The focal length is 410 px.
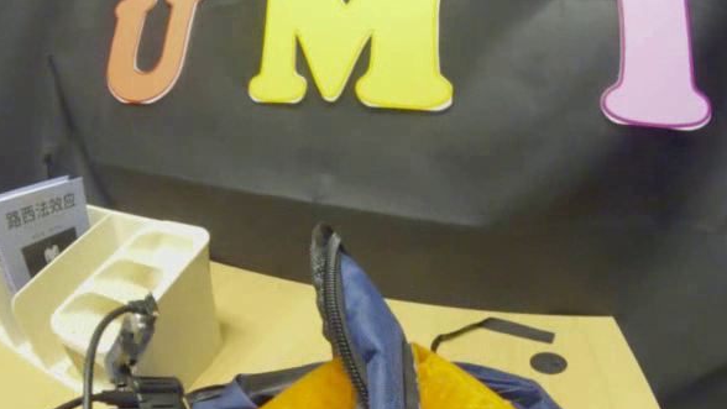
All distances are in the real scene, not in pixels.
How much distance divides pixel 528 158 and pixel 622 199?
0.156 metres

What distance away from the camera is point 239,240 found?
0.724 meters

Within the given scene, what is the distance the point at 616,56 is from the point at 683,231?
0.309 metres

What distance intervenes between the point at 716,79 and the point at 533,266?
425 millimetres

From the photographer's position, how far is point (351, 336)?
0.129 meters

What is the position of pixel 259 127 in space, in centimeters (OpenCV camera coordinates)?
(-18.2, -14.7, 65.0)

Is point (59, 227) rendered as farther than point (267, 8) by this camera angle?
No

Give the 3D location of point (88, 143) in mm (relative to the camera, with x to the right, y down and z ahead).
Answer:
(-730, -161, 835)

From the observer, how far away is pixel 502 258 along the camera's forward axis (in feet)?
1.865

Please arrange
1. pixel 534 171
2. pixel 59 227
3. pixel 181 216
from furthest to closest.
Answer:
pixel 181 216 > pixel 534 171 > pixel 59 227

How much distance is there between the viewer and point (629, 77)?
39.5 centimetres

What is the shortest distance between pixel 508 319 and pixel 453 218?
22.5 cm

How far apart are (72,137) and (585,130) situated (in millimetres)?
1194

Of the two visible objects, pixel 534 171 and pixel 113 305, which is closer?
pixel 113 305

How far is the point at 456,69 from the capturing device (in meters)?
0.516

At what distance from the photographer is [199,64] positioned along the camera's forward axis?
2.189 ft

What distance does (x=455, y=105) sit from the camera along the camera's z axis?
52.8cm

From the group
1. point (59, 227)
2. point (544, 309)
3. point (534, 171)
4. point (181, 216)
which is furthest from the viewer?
point (181, 216)

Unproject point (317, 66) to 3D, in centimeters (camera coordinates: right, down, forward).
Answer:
(-7.8, -25.0, 59.2)

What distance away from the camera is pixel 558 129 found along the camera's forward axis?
0.470 m

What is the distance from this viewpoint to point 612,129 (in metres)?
0.433

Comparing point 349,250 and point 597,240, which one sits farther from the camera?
point 349,250

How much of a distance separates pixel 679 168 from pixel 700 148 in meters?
0.047
